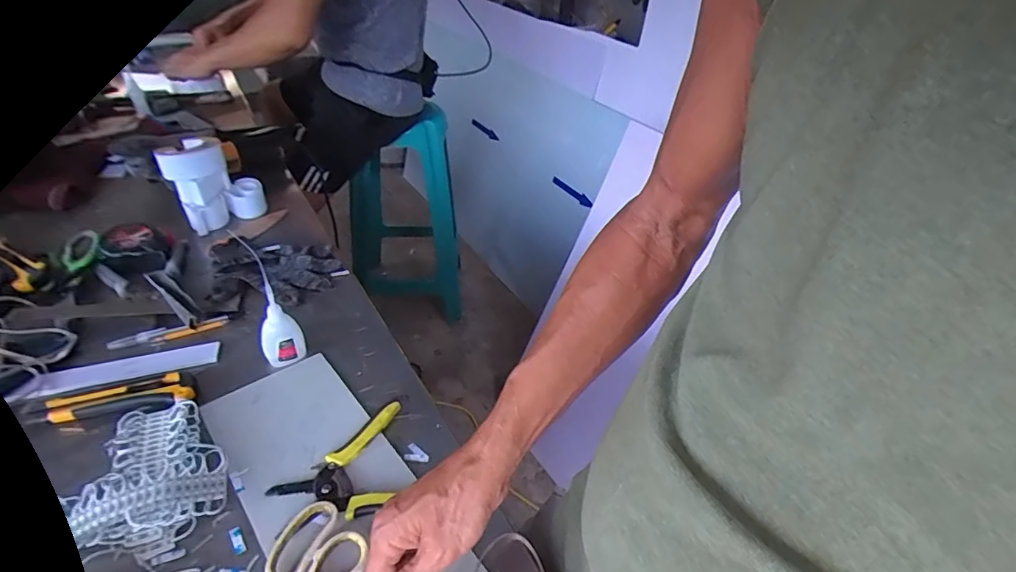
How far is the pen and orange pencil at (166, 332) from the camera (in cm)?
61.8
